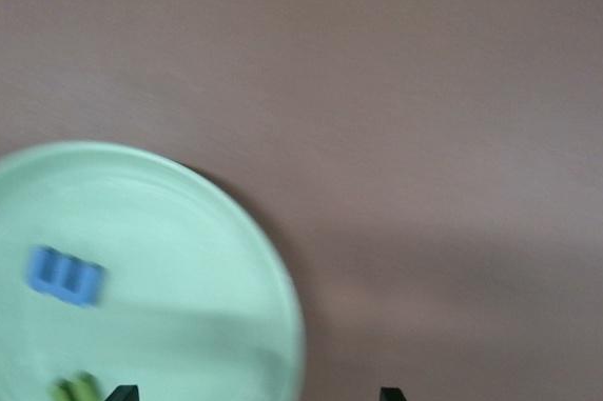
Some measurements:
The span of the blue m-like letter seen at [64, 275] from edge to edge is 2.4 cm.
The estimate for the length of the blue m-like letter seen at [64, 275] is 3.9 cm.
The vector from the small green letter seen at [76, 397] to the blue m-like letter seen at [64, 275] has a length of 7.2 cm.
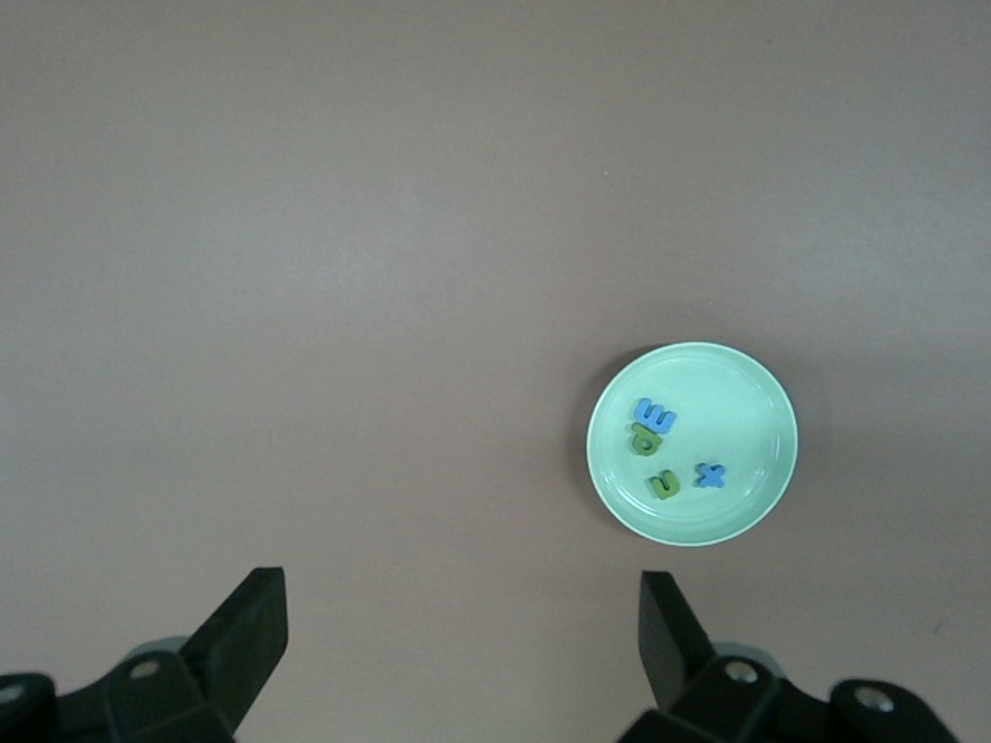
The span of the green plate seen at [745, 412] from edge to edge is 19.9 cm.
